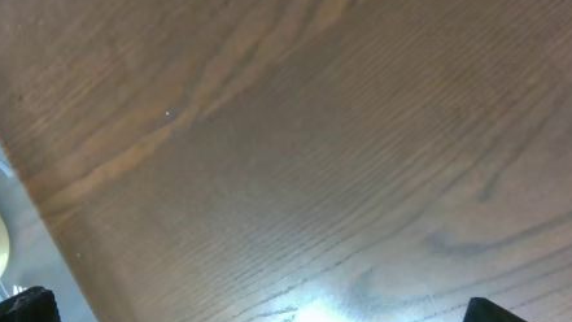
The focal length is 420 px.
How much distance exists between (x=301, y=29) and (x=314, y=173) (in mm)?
114

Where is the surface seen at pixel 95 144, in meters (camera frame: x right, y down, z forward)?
(-0.170, -0.014, 0.362)

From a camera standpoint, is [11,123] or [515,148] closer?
[515,148]

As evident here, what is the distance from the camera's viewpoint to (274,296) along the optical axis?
1.180 feet

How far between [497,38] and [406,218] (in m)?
0.149

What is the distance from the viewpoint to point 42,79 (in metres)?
0.361

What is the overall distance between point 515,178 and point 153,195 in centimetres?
29.1

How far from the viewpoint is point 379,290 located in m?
0.350

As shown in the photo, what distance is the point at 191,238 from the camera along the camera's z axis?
1.186 feet

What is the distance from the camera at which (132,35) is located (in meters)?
0.349

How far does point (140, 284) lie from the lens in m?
0.371

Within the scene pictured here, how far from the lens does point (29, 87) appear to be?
0.363 meters

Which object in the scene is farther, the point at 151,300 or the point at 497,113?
the point at 151,300

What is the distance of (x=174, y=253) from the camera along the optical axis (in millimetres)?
365

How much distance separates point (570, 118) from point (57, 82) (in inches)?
16.25

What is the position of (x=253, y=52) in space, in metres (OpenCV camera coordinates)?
(-0.027, -0.087, 0.340)

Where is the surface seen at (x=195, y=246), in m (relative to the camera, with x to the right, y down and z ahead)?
(-0.080, 0.075, 0.362)

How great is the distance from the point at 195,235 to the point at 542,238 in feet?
0.906

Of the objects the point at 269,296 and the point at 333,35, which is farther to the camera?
the point at 269,296

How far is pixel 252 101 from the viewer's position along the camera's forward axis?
0.344 m

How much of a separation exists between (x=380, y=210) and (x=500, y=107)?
117 millimetres
